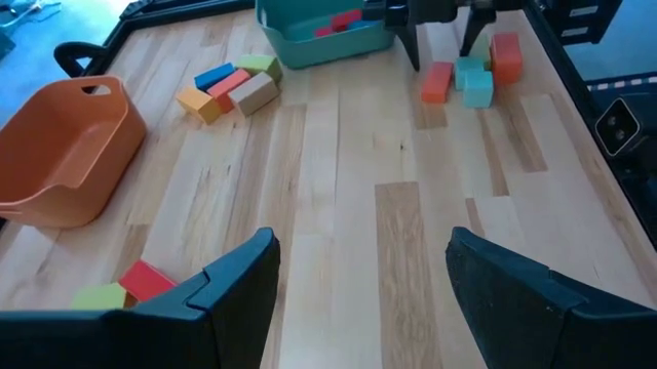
With the picture turned half a revolution, where would the tan block seen at <257, 92> lie relative to the gripper, right or left?
=> right
If a cloth is pulled across the picture starting from the left edge, which gets covered first: the blue cube seen at <468, 63> or the tan block seen at <257, 92>?
=> the tan block
Someone directly behind the camera, looking where it looks, wants to face the blue cube seen at <468, 63>. Should they turn left or right?
=> right
